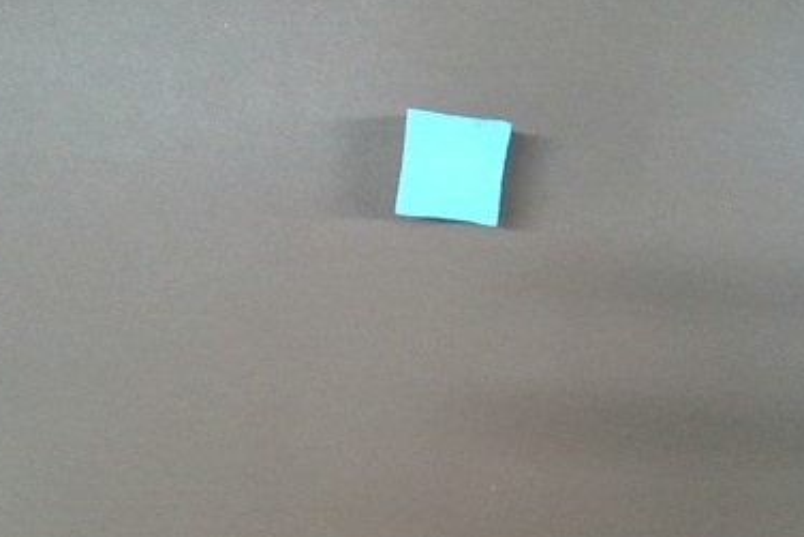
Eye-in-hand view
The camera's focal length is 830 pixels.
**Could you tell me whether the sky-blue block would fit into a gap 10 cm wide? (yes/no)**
yes

